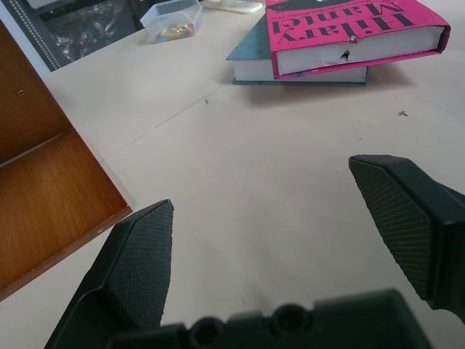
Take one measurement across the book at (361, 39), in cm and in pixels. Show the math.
Physical size ≈ 15.9 cm
Edge pixels: (269, 39), (447, 39)
Size in pixels = 447 - 269 = 178 px
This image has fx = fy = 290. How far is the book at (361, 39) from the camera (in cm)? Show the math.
Distance = focal length · physical size / size in pixels = 290 · 15.9 / 178 = 25.9 cm
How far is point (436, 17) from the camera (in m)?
0.244
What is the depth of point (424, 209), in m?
0.062
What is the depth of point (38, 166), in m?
0.308
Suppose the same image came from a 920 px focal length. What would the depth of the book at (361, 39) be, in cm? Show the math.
Distance = focal length · physical size / size in pixels = 920 · 15.9 / 178 = 82.2 cm
